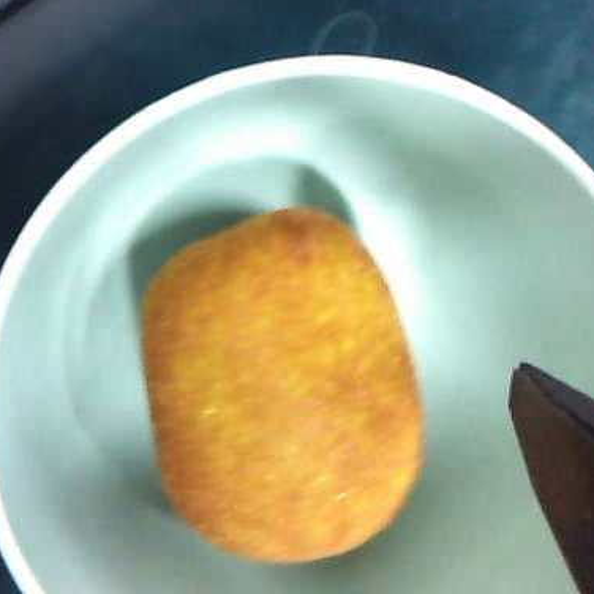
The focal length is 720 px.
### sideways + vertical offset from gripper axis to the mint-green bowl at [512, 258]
Right 2.3 in, then up 0.2 in.

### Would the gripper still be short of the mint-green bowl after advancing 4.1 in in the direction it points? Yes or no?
No.

